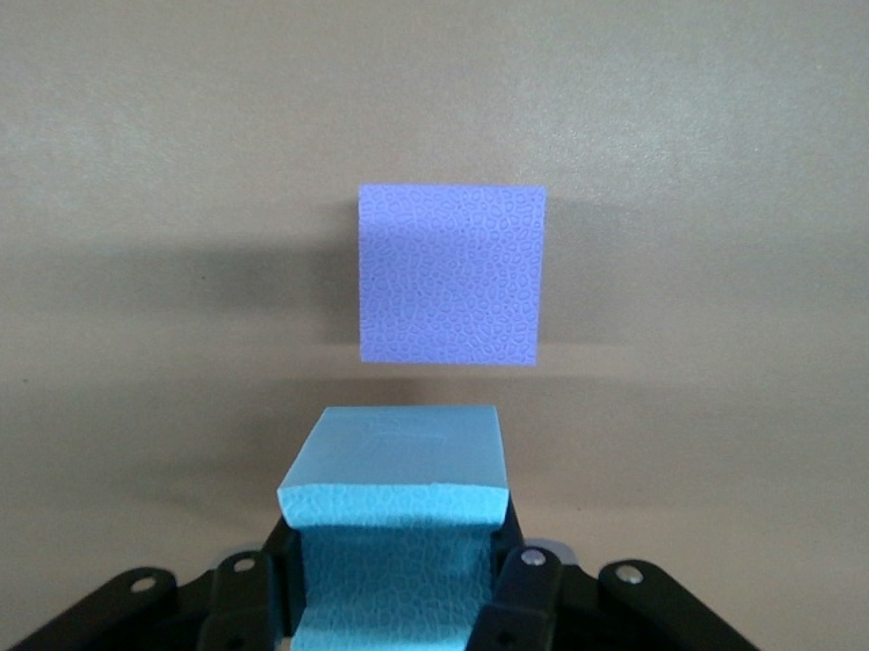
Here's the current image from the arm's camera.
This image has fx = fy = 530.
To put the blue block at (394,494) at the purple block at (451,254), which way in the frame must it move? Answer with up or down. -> Up.
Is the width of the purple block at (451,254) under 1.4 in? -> No.
